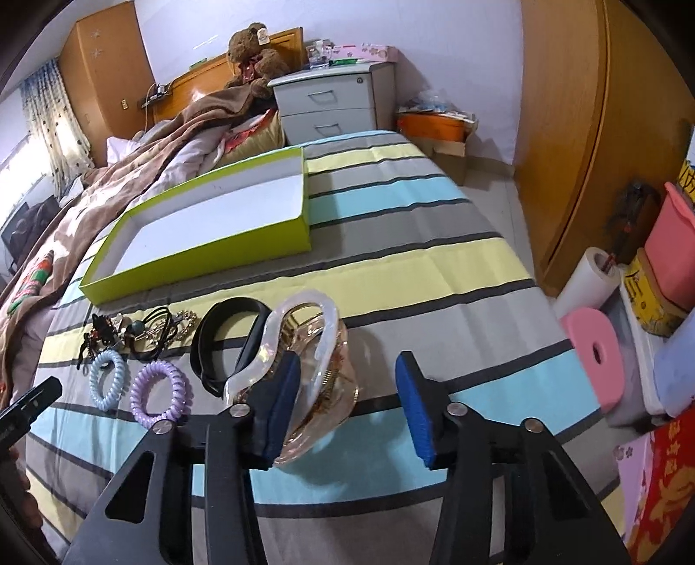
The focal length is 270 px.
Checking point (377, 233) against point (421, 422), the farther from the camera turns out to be point (377, 233).
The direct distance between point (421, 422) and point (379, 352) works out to 7.0 centimetres.
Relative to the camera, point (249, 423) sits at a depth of 7.2 centimetres.
